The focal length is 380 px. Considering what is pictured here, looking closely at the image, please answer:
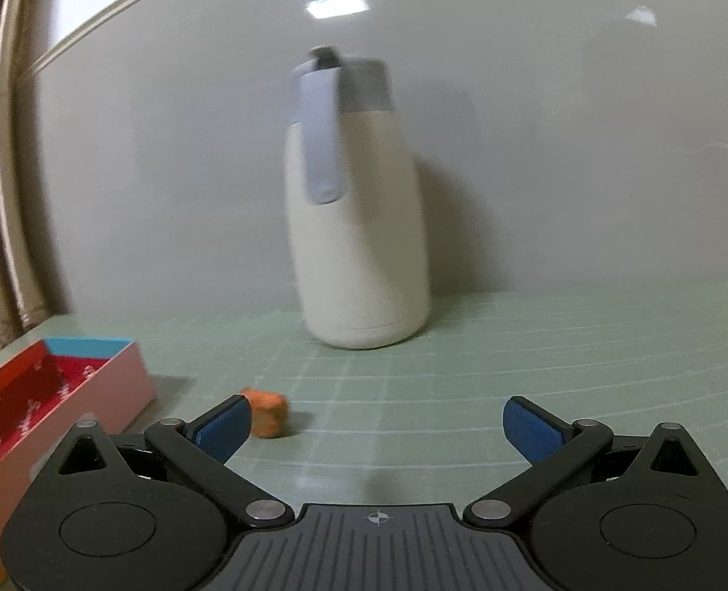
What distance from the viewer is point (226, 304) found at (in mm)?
540

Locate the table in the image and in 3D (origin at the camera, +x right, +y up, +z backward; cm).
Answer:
[534,363], at (14.0, -5.5, -28.9)

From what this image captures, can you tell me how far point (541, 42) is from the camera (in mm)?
351

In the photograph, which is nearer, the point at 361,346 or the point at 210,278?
the point at 361,346

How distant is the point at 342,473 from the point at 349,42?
455 millimetres

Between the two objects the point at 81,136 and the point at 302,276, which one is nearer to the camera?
the point at 302,276

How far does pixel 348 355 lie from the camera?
348 millimetres

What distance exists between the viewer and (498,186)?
1.384 feet

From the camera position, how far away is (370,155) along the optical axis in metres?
0.294

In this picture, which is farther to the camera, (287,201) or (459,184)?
(459,184)

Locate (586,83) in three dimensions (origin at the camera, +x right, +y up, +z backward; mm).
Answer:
(268, 262, -356)

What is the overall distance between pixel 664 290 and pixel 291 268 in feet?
1.637

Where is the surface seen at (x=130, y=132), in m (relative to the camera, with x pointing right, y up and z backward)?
(-0.369, 0.259, -0.483)

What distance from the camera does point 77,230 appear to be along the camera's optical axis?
563mm

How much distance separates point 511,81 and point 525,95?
0.93 inches

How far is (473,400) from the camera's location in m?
0.258

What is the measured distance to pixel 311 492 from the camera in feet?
0.641

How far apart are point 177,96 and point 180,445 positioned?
545 millimetres
